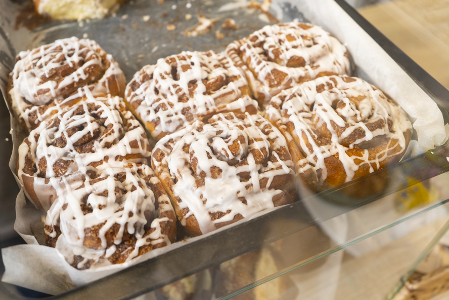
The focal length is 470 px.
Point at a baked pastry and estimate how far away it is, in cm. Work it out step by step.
Location: (339, 128)
Opposite edges: (266, 116), (409, 139)
Span in pixels = sqrt((409 - 266)^2 + (139 - 116)^2) = 145 px
Actual span: about 10.0 cm
Depth = focal length * actual span / span in pixels = 470 * 10.0 / 145 = 32.4 cm
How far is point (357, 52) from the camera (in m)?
0.403
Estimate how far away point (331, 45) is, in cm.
41.2
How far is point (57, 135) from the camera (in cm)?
33.2
